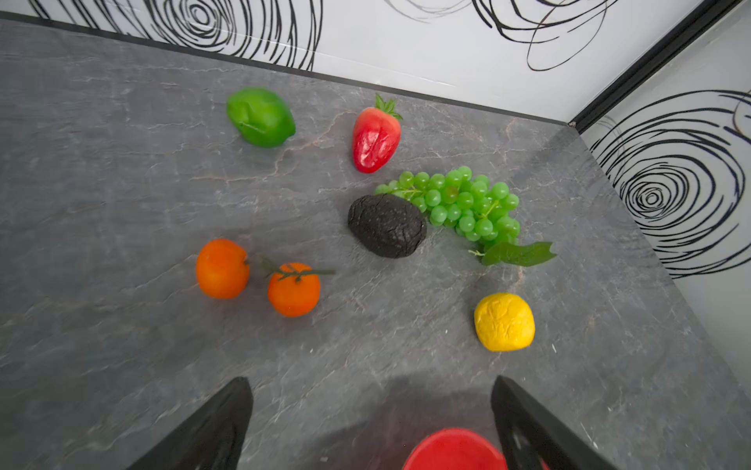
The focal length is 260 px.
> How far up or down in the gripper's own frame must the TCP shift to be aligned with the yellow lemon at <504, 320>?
8.9 centimetres down
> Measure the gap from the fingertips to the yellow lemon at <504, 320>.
about 20.1 centimetres
